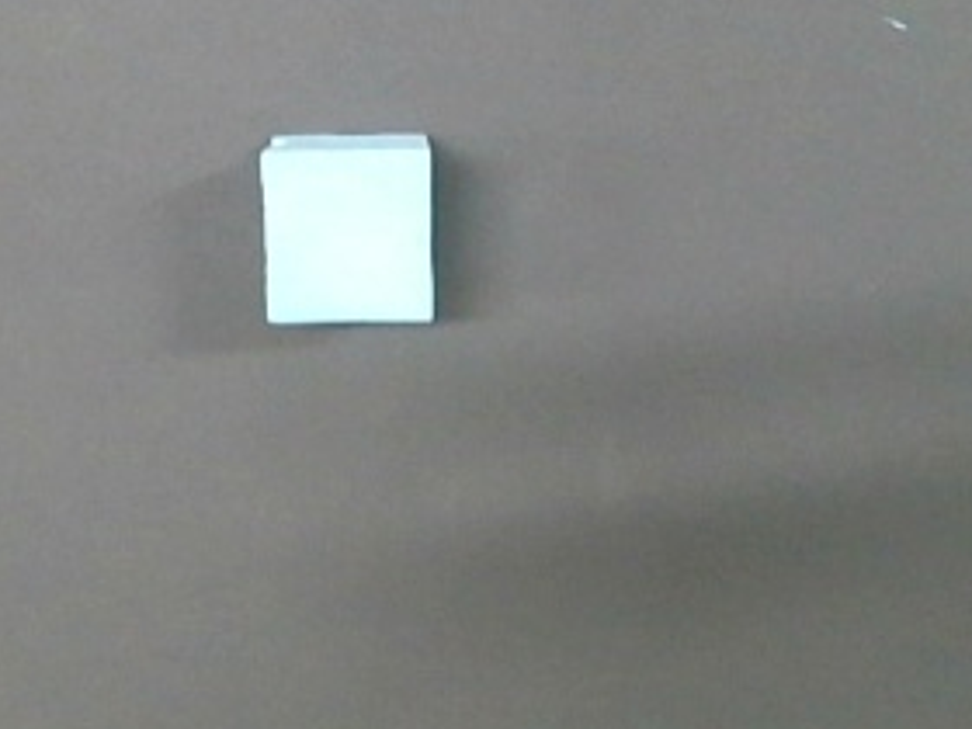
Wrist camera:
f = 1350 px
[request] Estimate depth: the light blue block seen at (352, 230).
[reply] The depth is 477 mm.
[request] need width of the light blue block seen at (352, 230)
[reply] Close to 59 mm.
